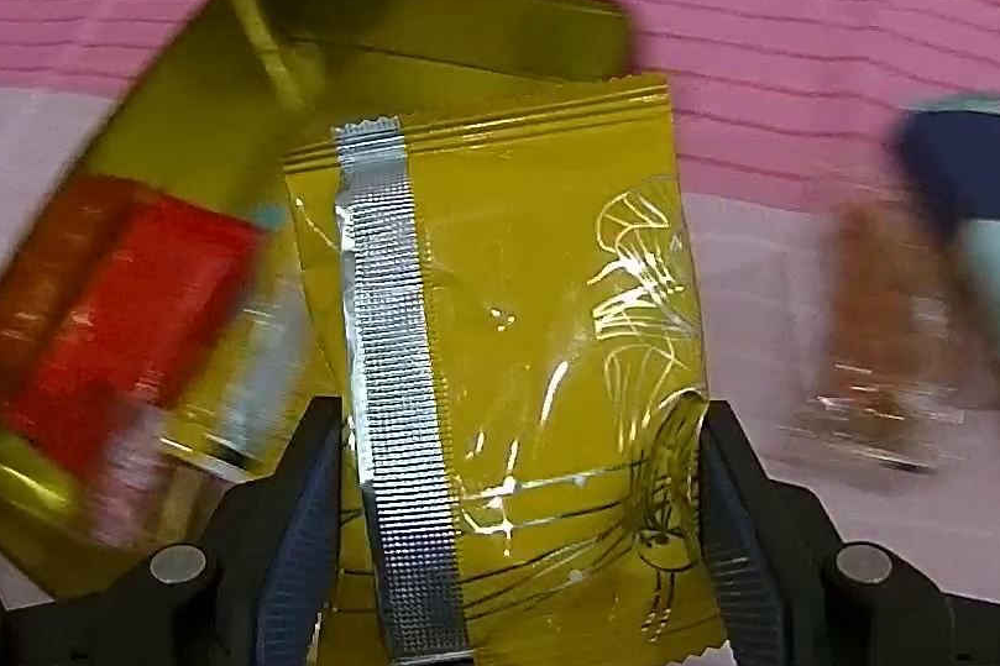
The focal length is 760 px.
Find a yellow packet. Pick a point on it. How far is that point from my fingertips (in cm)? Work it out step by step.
Where the fingertips would meet: pixel (524, 432), depth ≈ 12.9 cm
Yellow packet: pixel (539, 226), depth ≈ 11.8 cm
Forward = object depth − fingertip depth = 11.8 − 12.9 = -1.1 cm
Right of the fingertips ≈ 0.2 cm
Down from the fingertips ≈ -3.6 cm
Total distance = √(forward² + right² + down²) = √((-1.1)² + 0.2² + (-3.6)²) = 3.8 cm
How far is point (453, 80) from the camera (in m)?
0.297
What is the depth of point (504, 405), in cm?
10.6
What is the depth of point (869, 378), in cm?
18.2
